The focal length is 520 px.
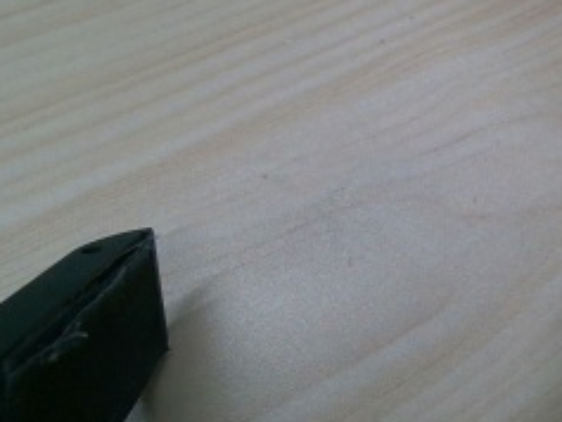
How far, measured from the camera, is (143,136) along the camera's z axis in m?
0.130

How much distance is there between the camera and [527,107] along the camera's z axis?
12.0cm

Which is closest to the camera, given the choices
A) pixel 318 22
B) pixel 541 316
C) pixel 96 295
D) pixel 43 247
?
pixel 96 295

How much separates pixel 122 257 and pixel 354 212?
51 millimetres

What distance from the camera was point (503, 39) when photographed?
130mm

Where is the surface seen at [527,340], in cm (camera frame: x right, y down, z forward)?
(4.9, 2.6, 9.6)

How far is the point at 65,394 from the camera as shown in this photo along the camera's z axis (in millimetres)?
68

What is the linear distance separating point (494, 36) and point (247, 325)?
98 millimetres

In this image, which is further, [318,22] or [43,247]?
[318,22]

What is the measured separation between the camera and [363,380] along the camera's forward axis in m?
0.097

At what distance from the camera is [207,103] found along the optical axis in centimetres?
13.2

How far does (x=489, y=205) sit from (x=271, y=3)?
8.2cm

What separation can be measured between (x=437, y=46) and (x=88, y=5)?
0.315 feet

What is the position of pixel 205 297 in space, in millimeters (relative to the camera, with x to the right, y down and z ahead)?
(-15, 18, 110)

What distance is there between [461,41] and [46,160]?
0.350ft

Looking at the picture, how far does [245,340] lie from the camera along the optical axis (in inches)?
4.12

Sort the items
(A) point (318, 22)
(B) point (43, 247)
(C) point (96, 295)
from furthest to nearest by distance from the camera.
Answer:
(A) point (318, 22) > (B) point (43, 247) > (C) point (96, 295)

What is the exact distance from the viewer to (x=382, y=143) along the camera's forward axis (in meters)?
0.121

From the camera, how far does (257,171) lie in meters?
0.121

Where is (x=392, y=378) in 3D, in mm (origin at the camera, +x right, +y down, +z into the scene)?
(22, 32, 97)

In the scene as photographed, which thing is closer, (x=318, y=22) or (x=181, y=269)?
(x=181, y=269)

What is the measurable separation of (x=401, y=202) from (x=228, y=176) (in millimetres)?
40

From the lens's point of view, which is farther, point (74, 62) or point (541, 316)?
point (74, 62)
